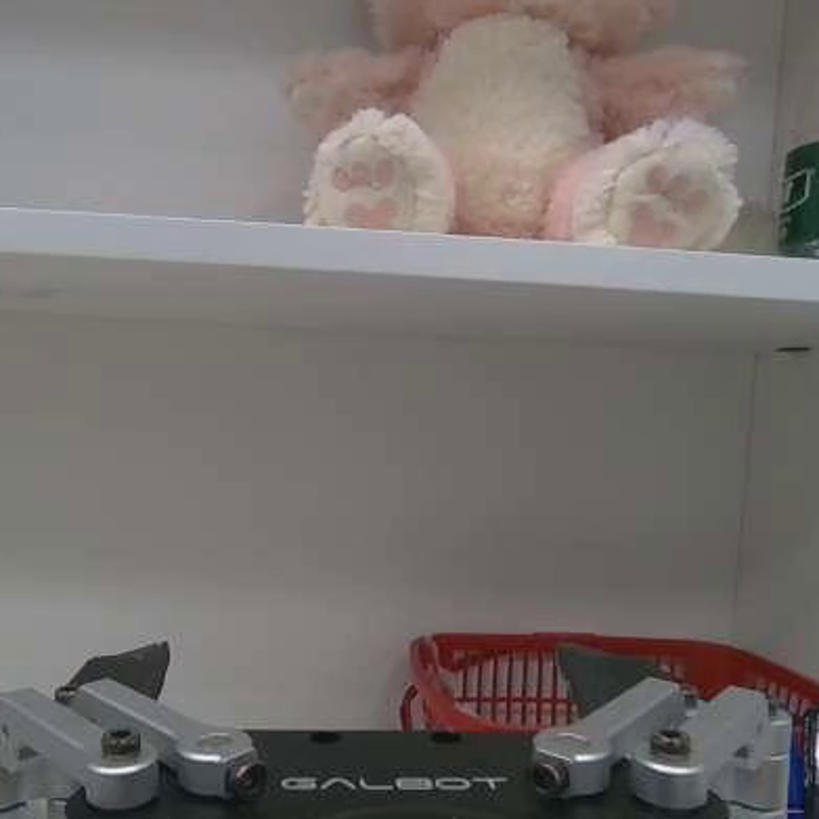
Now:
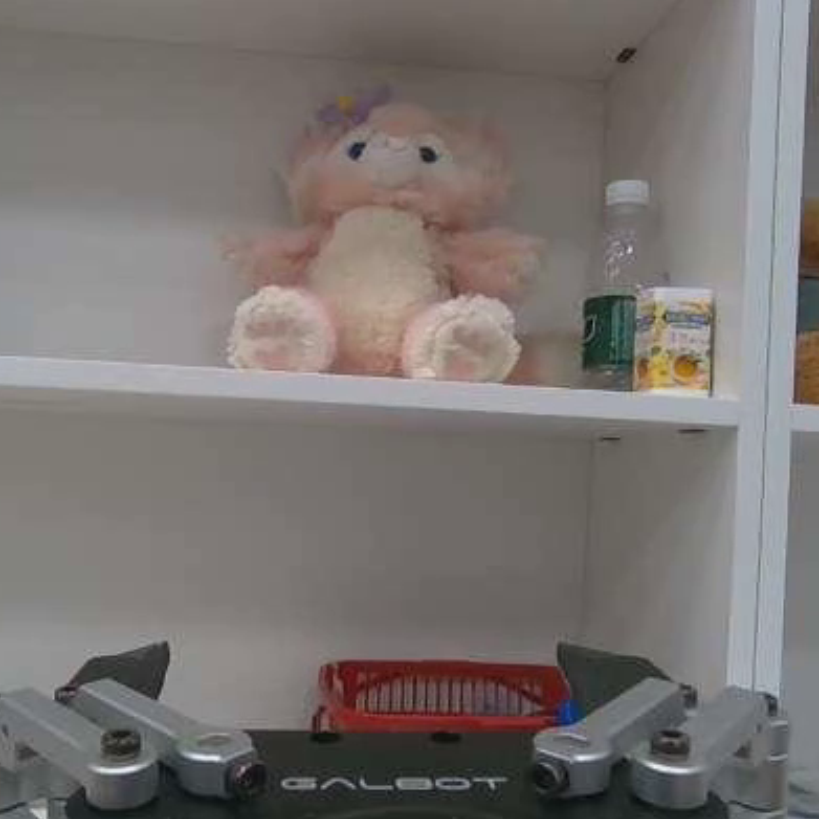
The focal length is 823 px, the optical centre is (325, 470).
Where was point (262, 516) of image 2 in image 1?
[333, 449]
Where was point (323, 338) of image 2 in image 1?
[444, 190]
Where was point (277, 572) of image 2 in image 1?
[351, 521]
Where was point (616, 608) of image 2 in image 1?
[798, 571]
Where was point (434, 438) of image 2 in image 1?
[555, 349]
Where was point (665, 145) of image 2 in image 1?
out of view
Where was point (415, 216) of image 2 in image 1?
[558, 29]
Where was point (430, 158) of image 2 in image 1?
out of view
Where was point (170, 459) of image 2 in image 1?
[214, 375]
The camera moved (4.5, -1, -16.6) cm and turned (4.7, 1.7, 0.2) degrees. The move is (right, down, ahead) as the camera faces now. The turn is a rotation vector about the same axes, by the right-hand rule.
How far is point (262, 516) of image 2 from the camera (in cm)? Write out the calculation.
Same point in image 1: (333, 449)
Lens distortion: small
Corrected for the turn = (333, 449) rotated by (-4.7, -1.7, -0.2) degrees = (309, 517)
Disparity in x = 309 − 262 = 47 px
Pixels from centre = 309 − 325 = -16 px
Depth = (focal length × move right − pixels from centre × move ahead) ÷ disparity = (823 × 4.5 − (-16) × (-16.6)) ÷ 47 = (3703.5 − 265.6) ÷ 47 = 3437.9 ÷ 47 = 73.1 cm
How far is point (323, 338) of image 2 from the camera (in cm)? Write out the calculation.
Same point in image 1: (444, 190)
Lens distortion: small
Corrected for the turn = (444, 190) rotated by (-4.7, -1.7, -0.2) degrees = (416, 264)
Disparity in x = 416 − 323 = 93 px
Pixels from centre = 416 − 325 = 91 px
Depth = (focal length × move right − pixels from centre × move ahead) ÷ disparity = (823 × 4.5 − 91 × (-16.6)) ÷ 93 = (3703.5 − (-1510.6)) ÷ 93 = 5214.1 ÷ 93 = 56.1 cm
